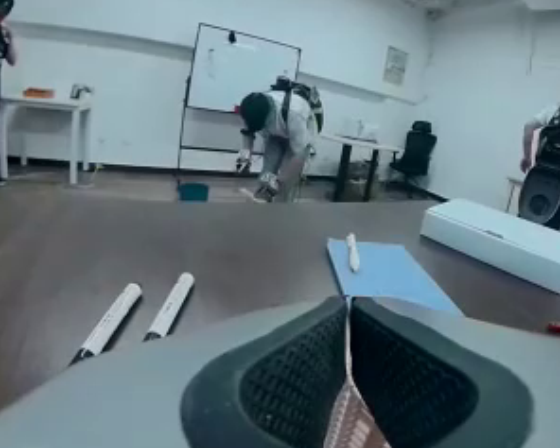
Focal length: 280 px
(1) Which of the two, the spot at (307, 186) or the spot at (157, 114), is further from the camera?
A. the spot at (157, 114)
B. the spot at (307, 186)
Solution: B
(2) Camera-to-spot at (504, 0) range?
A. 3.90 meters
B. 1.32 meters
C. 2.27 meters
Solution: C
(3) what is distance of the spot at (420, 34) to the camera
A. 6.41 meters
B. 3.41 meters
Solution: B
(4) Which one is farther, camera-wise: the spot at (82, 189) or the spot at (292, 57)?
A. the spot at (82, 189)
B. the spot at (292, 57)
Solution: B
